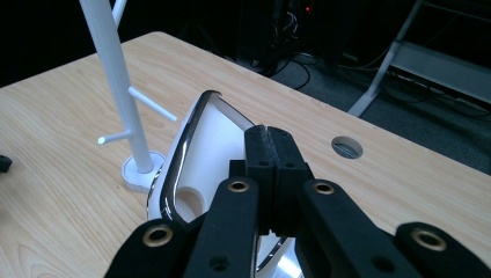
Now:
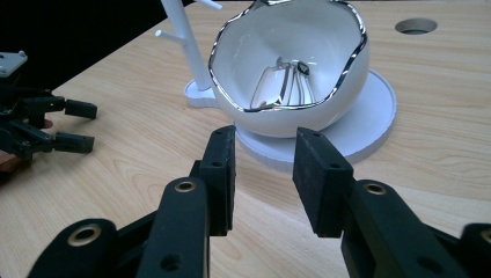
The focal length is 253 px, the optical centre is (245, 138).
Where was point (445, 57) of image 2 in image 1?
[360, 193]
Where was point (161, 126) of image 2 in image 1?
[87, 206]
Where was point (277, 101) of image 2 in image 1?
hidden
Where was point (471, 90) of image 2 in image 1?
hidden
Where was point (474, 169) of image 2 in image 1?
out of view
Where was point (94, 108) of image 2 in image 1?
[8, 162]
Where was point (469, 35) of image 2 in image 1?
[381, 173]
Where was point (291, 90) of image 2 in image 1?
hidden
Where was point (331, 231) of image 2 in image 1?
on the gripper
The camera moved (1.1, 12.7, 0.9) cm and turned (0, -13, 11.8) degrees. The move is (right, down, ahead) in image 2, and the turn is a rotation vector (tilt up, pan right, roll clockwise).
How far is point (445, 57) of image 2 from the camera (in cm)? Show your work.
Same point in image 1: (360, 193)
Lens distortion: small
Without the rotation = (360, 193) rotated by (0, 13, -11.8) degrees = (449, 166)
Shift in y = 166 - 57 = 109 px
Pixels from centre = 166 - 138 = 28 px
Depth = (focal length * move down - pixels from centre * move ahead) / shift = (253 * 12.7 - 28 * 0.9) / 109 = (3213.1 - 25.2) / 109 = 3187.9 / 109 = 29.2 cm
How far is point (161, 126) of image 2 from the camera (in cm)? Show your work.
Same point in image 1: (87, 206)
Lens distortion: small
Without the rotation = (87, 206) rotated by (0, 13, -11.8) degrees = (172, 222)
Shift in y = 222 - 126 = 96 px
Pixels from centre = 222 - 138 = 84 px
Depth = (focal length * move down - pixels from centre * move ahead) / shift = (253 * 12.7 - 84 * 0.9) / 96 = (3213.1 - 75.6) / 96 = 3137.5 / 96 = 32.7 cm
